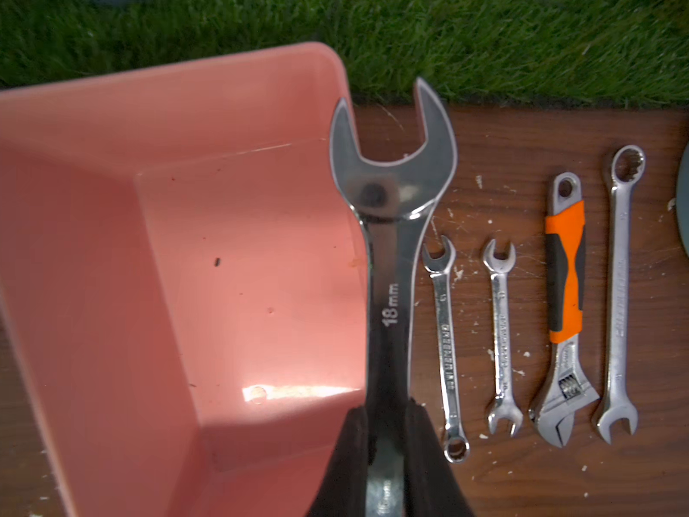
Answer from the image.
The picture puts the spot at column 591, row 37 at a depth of 20 centimetres.
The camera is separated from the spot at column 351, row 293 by 23 centimetres.
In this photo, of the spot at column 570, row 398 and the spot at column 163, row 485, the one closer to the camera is the spot at column 163, row 485.
